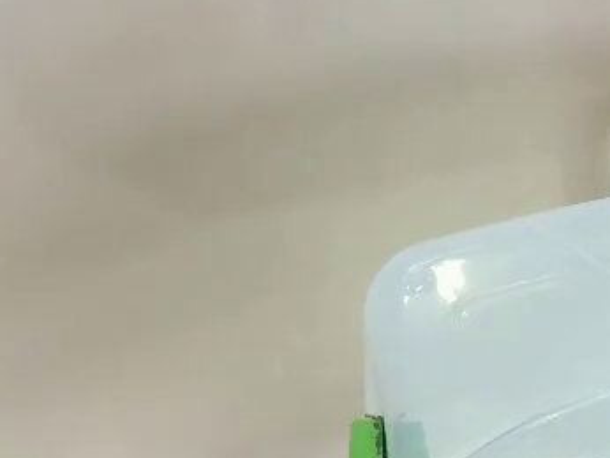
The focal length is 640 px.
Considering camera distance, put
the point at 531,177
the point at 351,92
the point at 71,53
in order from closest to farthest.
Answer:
the point at 71,53
the point at 351,92
the point at 531,177

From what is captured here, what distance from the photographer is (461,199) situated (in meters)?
0.364

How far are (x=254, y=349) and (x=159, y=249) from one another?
0.285ft

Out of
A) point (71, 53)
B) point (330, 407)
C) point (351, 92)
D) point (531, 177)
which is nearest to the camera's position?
point (71, 53)

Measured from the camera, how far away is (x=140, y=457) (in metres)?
0.395

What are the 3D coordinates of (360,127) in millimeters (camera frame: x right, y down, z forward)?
(29, -54, 335)

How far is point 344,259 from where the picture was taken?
366 millimetres

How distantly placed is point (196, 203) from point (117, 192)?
0.139 feet

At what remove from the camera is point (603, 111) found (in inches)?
14.04

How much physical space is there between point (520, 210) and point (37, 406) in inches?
12.70

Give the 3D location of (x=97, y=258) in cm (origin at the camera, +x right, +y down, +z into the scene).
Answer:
(-11.3, 1.4, 33.6)

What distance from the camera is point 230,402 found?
39.1 centimetres

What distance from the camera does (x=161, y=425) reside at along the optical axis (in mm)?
388

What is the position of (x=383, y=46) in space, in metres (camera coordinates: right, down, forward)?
(0.039, -0.095, 0.320)

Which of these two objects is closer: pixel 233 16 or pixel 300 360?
pixel 233 16

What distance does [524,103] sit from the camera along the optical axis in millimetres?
346

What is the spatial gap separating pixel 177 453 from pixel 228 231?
0.162 meters

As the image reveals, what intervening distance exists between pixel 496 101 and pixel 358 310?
0.485ft

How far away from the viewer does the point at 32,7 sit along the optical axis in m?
0.279

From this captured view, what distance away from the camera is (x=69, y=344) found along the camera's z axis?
0.353 m

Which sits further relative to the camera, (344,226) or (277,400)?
(277,400)

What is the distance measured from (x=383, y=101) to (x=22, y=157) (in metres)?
0.189

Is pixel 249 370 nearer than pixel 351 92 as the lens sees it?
No
